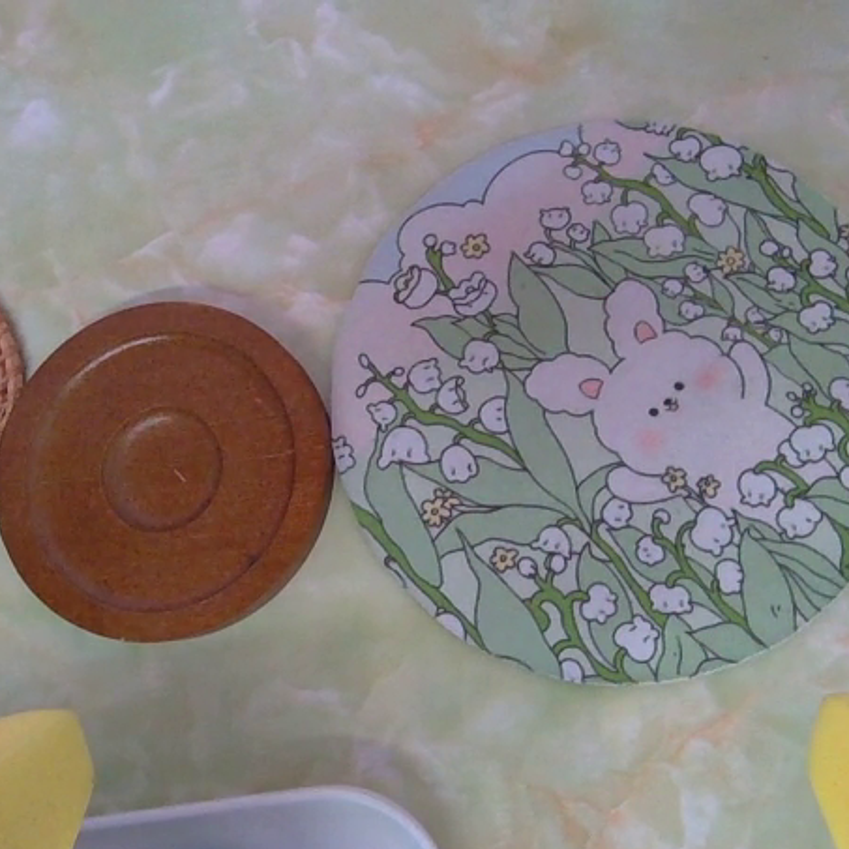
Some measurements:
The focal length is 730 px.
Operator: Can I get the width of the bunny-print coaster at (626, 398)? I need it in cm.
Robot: about 17.9 centimetres
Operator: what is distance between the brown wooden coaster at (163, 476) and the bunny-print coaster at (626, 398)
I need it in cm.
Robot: about 14.8 centimetres
